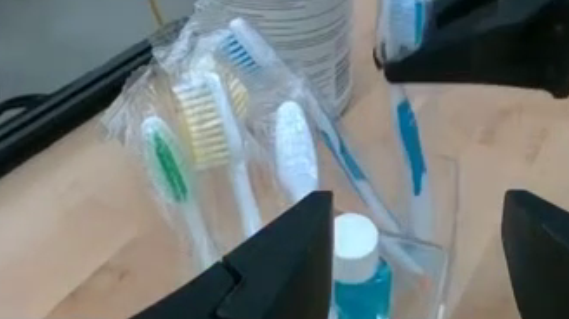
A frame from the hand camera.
sideways move needed to align with the toothbrush near x=198, y=91? (in millimetres) -> 62 left
fingertips to the toothbrush near x=198, y=91, forward component along the approach axis only? (in millimetres) Leave out the unit. -> 72
